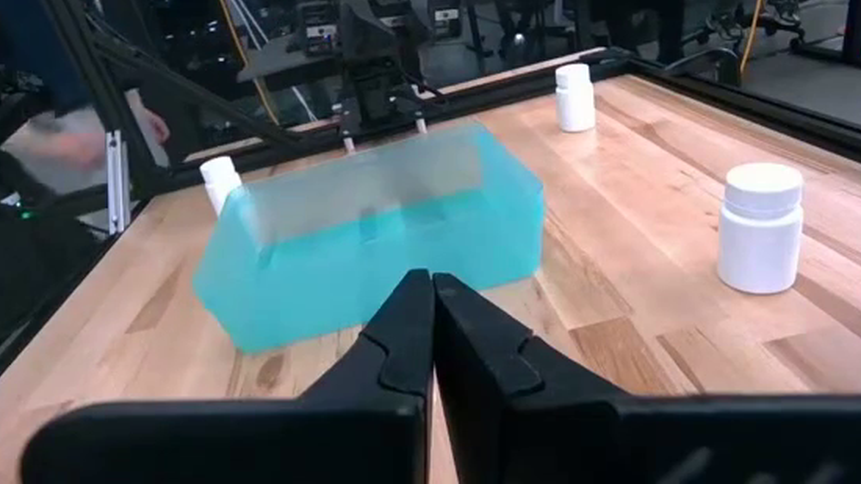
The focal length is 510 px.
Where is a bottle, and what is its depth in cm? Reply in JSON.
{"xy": [761, 209], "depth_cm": 27.6}
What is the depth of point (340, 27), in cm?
52.5
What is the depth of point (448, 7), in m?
0.570
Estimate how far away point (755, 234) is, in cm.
28.3
